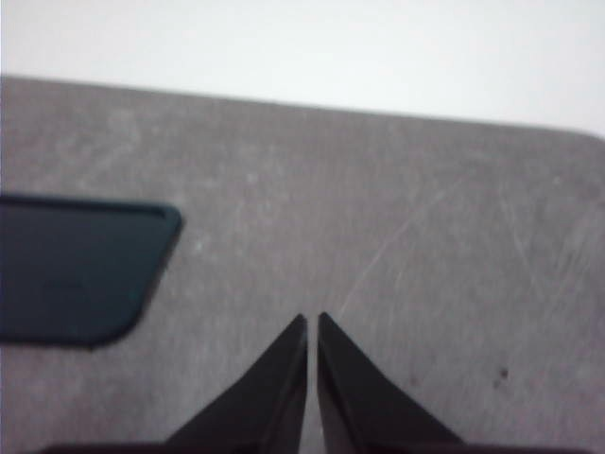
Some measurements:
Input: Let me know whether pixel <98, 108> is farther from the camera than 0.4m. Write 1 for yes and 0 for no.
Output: 1
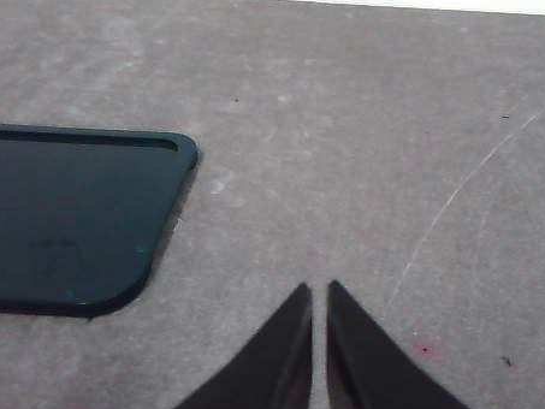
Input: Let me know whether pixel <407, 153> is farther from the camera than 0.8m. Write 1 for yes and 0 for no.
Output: 0
